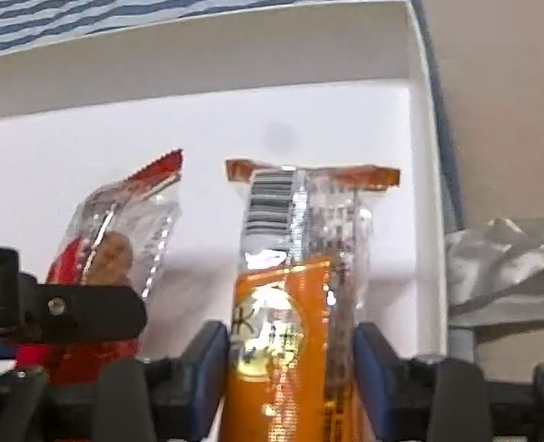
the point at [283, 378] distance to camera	135 mm
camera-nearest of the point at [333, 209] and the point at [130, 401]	the point at [130, 401]
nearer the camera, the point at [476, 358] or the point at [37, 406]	the point at [37, 406]
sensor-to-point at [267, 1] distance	355 mm
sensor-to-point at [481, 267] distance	229 mm
